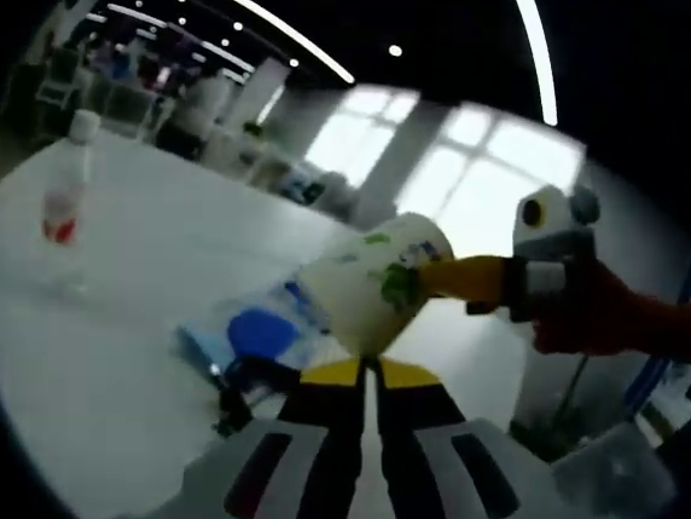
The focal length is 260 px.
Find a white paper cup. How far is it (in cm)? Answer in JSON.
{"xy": [366, 295], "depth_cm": 10.9}
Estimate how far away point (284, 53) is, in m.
3.721
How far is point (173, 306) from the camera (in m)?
0.233
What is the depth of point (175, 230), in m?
0.362
